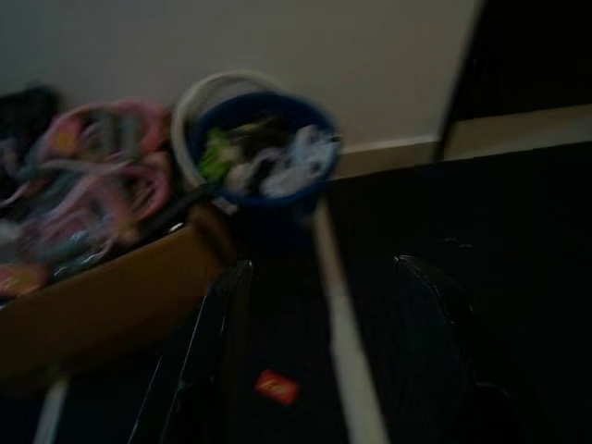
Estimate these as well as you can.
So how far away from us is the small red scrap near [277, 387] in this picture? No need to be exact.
76 cm
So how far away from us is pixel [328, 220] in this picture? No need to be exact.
99 cm
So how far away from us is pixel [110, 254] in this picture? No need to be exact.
59 cm
